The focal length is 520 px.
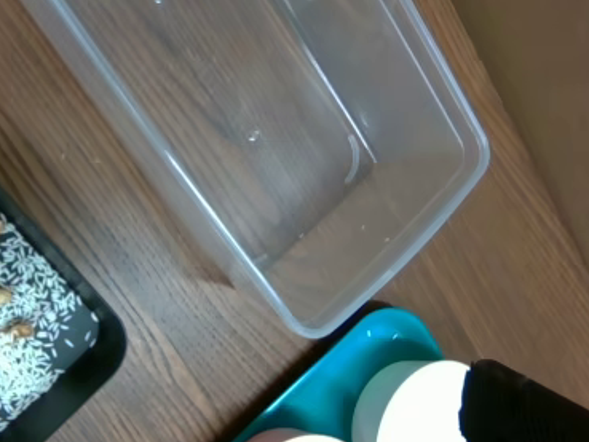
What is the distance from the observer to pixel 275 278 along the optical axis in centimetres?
39.7

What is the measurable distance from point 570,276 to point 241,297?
362mm

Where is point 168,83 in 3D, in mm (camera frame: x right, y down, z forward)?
(-88, -96, 351)

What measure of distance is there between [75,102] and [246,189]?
0.135 m

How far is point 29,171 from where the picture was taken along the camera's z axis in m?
0.305

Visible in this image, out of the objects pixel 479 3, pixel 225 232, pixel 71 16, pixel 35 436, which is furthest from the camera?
pixel 479 3

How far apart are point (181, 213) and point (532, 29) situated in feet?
1.068

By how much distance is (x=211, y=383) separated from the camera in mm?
371

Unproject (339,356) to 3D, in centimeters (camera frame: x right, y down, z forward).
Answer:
(3.3, 10.6, 42.0)

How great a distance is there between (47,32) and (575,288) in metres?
0.543

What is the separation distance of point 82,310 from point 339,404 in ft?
0.707

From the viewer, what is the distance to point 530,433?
83 mm

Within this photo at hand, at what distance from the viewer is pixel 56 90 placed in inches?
12.31

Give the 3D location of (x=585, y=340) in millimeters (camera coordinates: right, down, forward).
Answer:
(290, 120, 577)

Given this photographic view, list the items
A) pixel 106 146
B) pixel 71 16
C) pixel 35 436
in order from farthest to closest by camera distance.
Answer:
1. pixel 106 146
2. pixel 35 436
3. pixel 71 16

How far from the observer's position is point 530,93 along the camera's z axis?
1.607 ft

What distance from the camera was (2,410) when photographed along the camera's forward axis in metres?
0.297

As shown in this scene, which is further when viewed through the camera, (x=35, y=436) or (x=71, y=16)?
(x=35, y=436)

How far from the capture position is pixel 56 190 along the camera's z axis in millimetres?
314

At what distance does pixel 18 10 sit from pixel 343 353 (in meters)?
0.340

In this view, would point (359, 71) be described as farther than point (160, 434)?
Yes

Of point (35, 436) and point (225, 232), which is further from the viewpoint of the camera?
point (35, 436)

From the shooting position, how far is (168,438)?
13.97 inches
